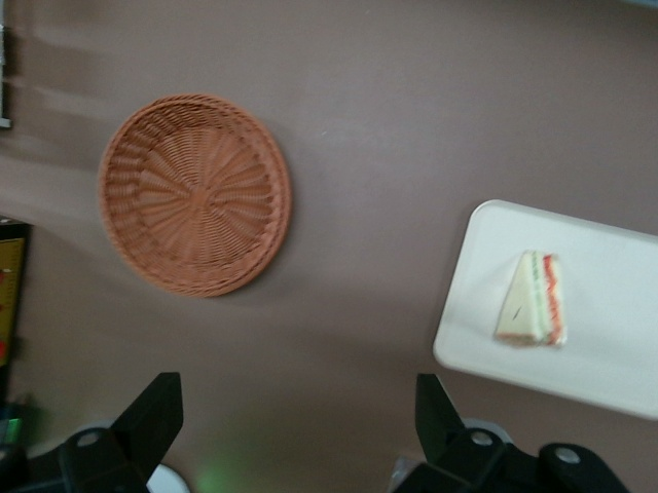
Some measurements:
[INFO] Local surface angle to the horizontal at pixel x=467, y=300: 1 deg
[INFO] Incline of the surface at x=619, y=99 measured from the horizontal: 0 deg
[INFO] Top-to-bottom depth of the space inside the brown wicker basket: 1.6 in
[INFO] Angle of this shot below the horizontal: 81 deg
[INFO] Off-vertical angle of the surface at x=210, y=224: 88 deg
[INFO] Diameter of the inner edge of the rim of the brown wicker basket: 10.8 in
